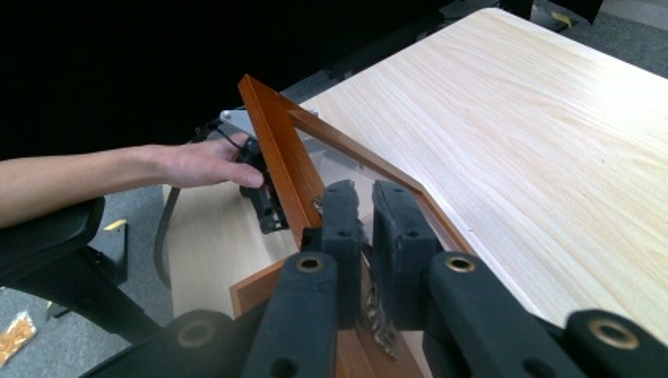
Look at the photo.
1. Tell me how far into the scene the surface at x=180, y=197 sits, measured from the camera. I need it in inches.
19.4 inches
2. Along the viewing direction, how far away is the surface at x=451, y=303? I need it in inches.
2.7 inches
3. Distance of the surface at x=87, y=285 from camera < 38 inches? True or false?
true
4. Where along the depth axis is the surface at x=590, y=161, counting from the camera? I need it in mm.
343 millimetres
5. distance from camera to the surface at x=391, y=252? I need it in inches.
3.5 inches
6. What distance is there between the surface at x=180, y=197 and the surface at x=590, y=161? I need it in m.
0.504 metres
